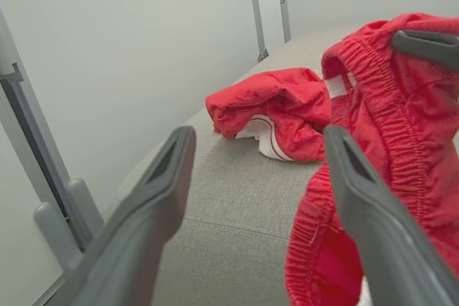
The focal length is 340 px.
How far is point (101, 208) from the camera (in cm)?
77.8
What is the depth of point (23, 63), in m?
0.605
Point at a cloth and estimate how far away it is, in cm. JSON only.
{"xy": [271, 109], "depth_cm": 43.4}
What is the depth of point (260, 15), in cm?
154.1
